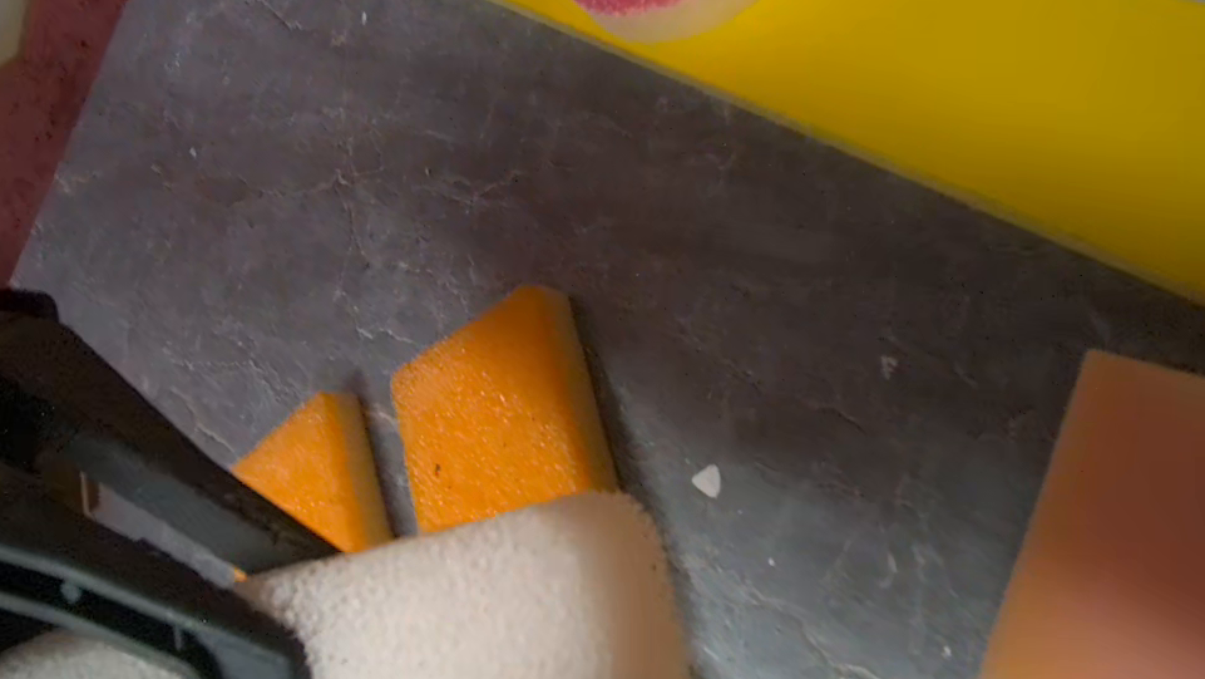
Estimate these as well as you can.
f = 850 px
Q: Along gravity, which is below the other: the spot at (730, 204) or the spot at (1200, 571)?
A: The spot at (730, 204)
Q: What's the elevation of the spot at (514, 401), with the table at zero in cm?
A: 2.1 centimetres
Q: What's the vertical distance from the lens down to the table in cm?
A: 23.0 centimetres
